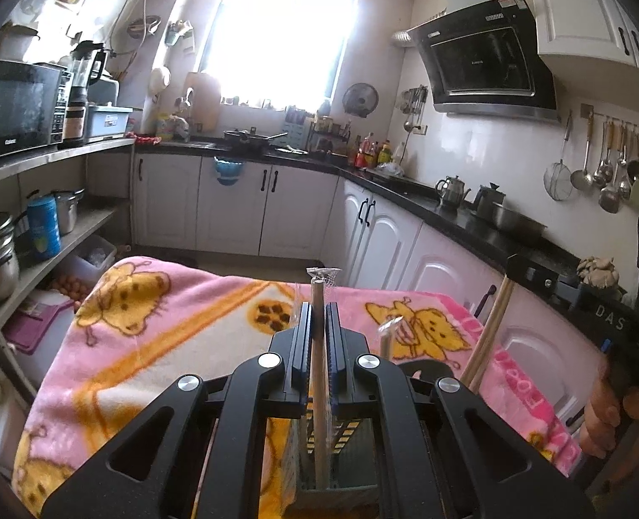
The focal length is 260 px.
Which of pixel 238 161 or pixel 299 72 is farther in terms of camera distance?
pixel 299 72

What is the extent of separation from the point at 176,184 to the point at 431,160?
159.7 cm

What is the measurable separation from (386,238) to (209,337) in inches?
33.36

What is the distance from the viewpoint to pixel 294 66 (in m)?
1.65

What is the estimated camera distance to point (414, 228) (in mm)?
864

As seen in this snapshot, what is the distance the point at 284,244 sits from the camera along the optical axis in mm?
1638

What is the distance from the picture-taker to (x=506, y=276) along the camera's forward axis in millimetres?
151

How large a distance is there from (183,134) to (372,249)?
145.2 centimetres

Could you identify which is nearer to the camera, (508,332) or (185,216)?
(508,332)

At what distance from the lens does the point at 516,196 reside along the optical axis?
0.91 metres

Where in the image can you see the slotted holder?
(330, 476)

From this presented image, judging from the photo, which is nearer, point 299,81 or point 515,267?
point 515,267

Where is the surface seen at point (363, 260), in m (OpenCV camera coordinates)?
(0.207, 0.003, 1.217)

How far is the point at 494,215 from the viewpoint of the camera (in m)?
0.85

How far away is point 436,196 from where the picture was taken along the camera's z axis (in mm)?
1130

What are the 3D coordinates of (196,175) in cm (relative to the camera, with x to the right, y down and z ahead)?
(-69.3, -46.7, 128.1)

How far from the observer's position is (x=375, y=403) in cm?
6.4

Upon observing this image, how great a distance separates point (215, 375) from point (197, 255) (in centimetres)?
141.2
